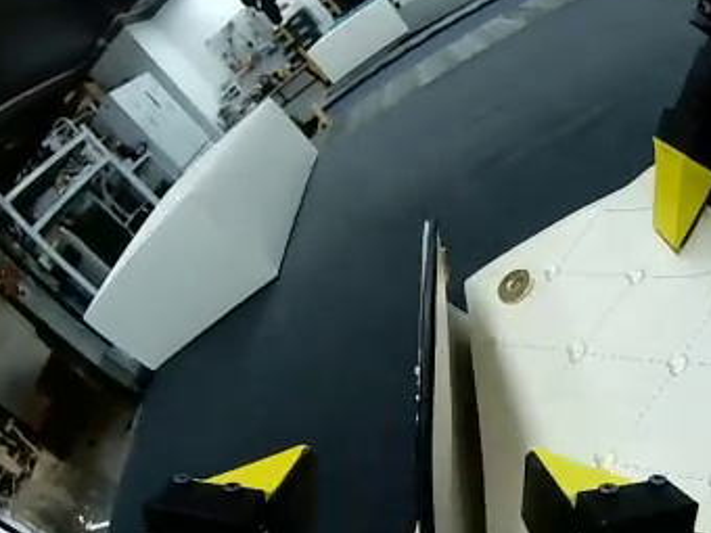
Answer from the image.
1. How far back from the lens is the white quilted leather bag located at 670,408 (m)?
0.111
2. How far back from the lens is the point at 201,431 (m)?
0.409
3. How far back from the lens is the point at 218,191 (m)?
0.511
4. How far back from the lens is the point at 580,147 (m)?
0.313
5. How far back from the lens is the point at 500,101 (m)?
0.472
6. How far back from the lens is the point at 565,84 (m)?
0.400
